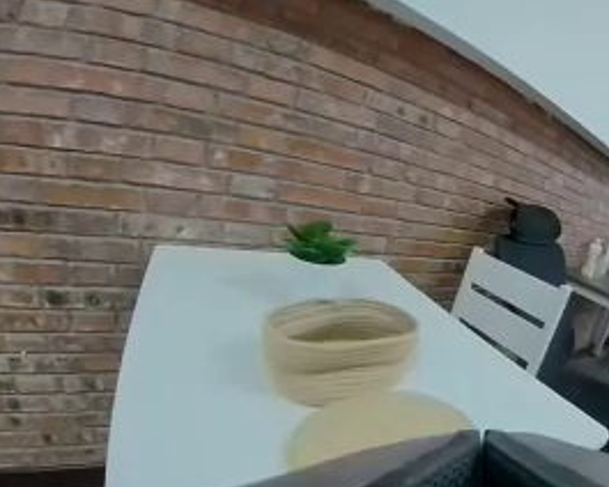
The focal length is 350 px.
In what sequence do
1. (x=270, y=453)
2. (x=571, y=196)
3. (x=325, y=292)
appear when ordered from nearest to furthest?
(x=270, y=453) < (x=325, y=292) < (x=571, y=196)

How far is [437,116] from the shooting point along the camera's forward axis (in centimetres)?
102.5

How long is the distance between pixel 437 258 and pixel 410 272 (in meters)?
0.123

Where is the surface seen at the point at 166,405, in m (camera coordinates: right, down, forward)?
(-0.167, 0.176, 0.407)

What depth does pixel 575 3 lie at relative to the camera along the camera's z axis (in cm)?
85.9

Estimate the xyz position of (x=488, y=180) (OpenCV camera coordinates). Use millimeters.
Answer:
(658, -249, 1162)

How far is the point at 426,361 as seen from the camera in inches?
21.17

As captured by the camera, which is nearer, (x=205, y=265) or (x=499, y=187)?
(x=205, y=265)

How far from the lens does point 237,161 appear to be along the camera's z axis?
3.009 feet

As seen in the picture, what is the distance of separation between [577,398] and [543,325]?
28.4 cm

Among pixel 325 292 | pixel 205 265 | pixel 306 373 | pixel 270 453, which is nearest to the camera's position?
pixel 270 453

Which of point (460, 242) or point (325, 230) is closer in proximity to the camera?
point (325, 230)

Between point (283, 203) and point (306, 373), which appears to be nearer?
point (306, 373)

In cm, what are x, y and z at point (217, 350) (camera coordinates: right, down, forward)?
(-13.0, 14.9, 52.7)

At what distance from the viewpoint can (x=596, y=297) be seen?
3.817ft

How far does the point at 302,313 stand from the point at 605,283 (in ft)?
5.426

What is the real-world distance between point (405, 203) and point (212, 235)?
571 millimetres

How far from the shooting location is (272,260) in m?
0.929

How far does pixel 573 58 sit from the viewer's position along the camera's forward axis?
934mm

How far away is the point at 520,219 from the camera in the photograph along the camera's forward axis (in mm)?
1055

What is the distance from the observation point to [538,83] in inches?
36.69

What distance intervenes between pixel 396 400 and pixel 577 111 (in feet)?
4.337

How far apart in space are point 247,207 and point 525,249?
93.8cm
